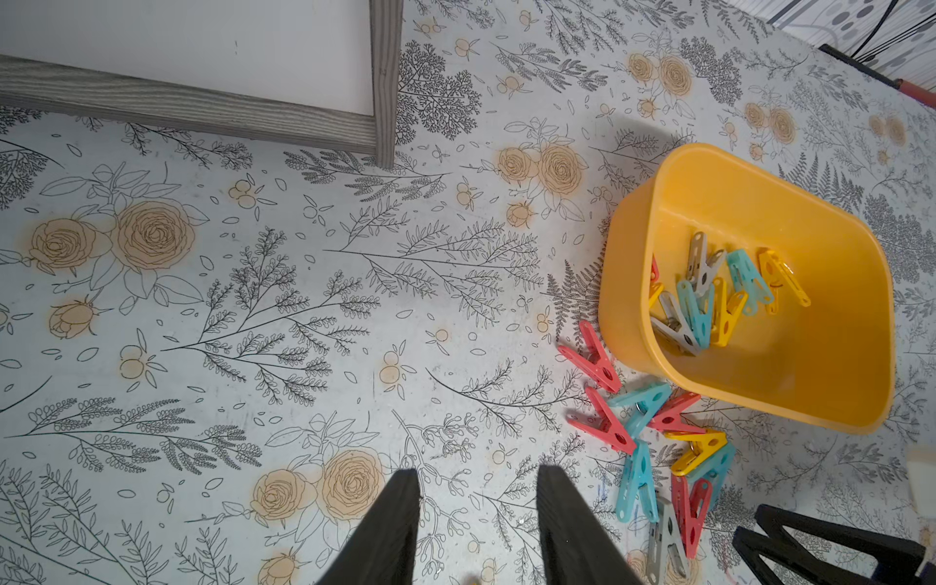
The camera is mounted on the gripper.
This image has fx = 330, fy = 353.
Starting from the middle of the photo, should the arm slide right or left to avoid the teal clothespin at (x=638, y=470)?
left
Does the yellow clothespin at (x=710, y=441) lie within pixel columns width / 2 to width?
yes
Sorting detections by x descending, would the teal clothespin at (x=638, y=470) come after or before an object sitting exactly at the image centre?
before
